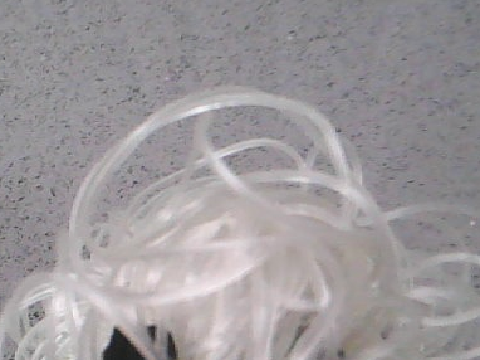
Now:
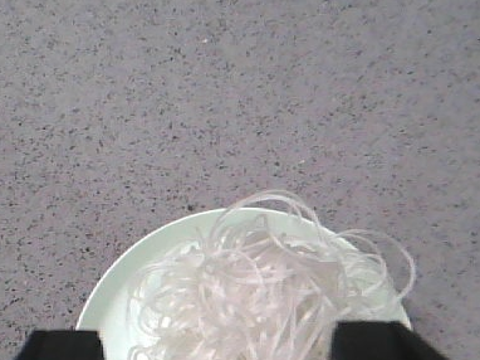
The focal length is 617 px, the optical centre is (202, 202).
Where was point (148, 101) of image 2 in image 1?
[106, 145]
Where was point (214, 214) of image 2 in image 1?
hidden
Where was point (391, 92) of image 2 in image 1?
[368, 124]
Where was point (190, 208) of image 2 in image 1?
hidden
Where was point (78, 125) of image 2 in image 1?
[28, 174]
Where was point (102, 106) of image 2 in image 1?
[55, 152]
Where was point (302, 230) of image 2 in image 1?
hidden
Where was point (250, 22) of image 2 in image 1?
[214, 57]
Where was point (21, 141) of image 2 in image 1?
out of view
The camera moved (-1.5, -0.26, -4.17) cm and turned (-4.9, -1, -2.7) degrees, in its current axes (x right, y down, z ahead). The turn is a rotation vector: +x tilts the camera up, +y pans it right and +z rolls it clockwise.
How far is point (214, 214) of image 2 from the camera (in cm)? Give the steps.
Same point in image 1: hidden, so can't triangulate
Estimated depth ≈ 36.6 cm
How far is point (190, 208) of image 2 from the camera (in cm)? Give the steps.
Same point in image 1: hidden, so can't triangulate
Estimated depth ≈ 39.4 cm
